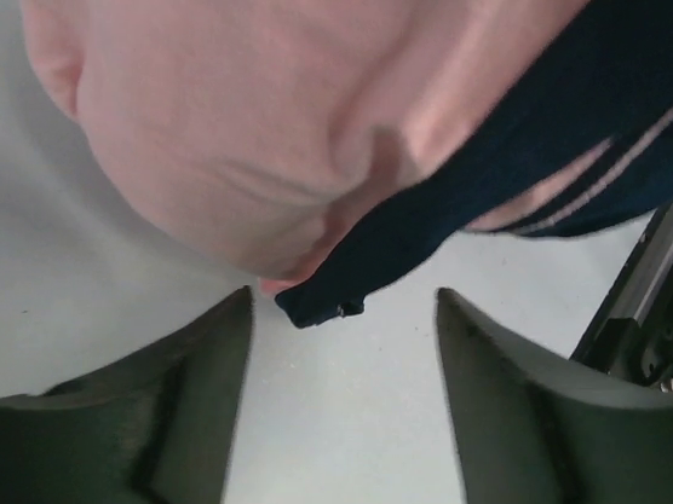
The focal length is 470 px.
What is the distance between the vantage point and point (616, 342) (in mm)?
333

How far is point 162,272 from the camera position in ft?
0.58

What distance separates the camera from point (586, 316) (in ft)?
1.05

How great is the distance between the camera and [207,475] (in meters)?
0.10

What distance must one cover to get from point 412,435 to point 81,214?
6.87 inches

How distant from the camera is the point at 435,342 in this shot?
243 mm

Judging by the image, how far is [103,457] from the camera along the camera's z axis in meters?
0.06

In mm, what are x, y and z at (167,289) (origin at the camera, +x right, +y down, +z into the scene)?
(-63, 14, 177)

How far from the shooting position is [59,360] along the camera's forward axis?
157mm

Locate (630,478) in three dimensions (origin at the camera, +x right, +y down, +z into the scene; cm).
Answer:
(3.4, 2.6, 5.4)

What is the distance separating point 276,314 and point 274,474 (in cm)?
6.4

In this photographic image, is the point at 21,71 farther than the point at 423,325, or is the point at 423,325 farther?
the point at 423,325

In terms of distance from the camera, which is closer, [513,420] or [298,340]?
[513,420]

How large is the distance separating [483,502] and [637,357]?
0.30m

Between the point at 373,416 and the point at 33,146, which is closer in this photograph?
the point at 33,146

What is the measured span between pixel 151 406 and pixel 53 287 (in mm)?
105

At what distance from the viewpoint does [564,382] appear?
0.251 feet

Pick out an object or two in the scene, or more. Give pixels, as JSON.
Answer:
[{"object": "pink cloth", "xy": [259, 109]}]
